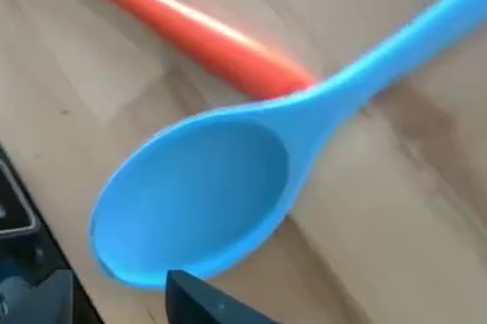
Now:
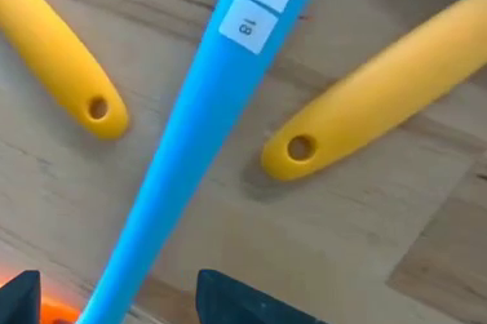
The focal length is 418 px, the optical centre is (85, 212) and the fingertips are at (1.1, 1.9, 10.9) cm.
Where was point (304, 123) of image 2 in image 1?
out of view
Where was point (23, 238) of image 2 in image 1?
[294, 11]
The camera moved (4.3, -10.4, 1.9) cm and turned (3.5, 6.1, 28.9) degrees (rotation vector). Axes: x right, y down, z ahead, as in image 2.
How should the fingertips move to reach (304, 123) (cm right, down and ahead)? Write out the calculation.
Same point in image 1: out of view, so can't triangulate
Depth ≈ 11.2 cm
Right of the camera = (x - centre x) × depth / focal length = (304 - 85) × 11.2 / 418 = 5.9 cm
Down from the camera = (y - centre y) × depth / focal length = (123 - 212) × 11.2 / 418 = -2.4 cm
Offset = (right, down, depth) - fingertips = (5.9, -2.4, 11.2) - (1.1, 1.9, 10.9) = (4.8, -4.3, 0.3) cm
Would the fingertips close on that exact spot? no
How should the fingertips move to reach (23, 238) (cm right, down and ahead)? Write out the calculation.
Same point in image 1: (294, 11)
Lens distortion: small
With the camera's turn undone = (294, 11) rotated by (-3.5, -6.1, -28.9) degrees = (130, -13)
Parallax in y = -13 - 238 = -251 px
Pixels from centre = -13 - 212 = -225 px
Depth = (focal length × move down - pixels from centre × move ahead) / parallax = (418 × (-10.4) - (-225) × 1.9) / (-251) = (-4347.2 - (-427.5)) / (-251) = -3919.7 / (-251) = 15.6 cm
Right of the camera = (x - centre x) × depth / focal length = (23 - 85) × 15.6 / 418 = -2.3 cm
Down from the camera = (y - centre y) × depth / focal length = (238 - 212) × 15.6 / 418 = 1.0 cm
Offset = (right, down, depth) - fingertips = (-2.3, 1.0, 15.6) - (1.1, 1.9, 10.9) = (-3.4, -0.9, 4.7) cm
Would the fingertips close on that exact spot? no
